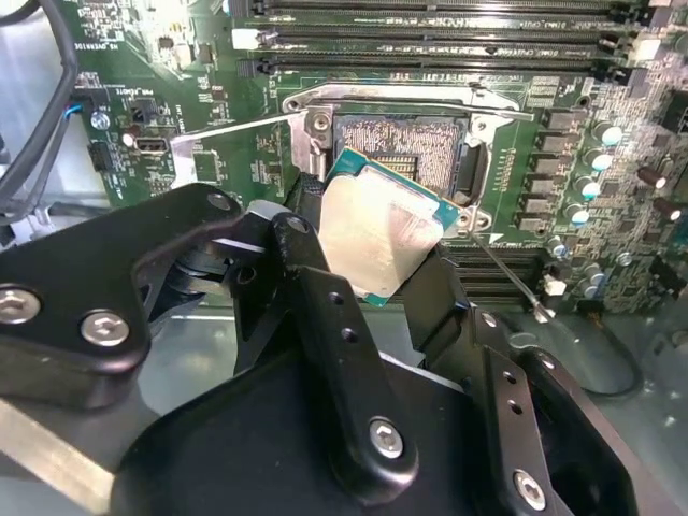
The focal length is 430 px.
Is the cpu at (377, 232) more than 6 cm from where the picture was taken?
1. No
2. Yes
2
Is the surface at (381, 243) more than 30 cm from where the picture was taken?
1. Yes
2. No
2
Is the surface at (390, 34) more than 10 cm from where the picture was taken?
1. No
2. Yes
2
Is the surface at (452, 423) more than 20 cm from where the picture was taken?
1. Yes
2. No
2
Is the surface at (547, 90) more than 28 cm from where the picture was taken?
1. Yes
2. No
2
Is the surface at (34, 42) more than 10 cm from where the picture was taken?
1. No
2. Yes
2
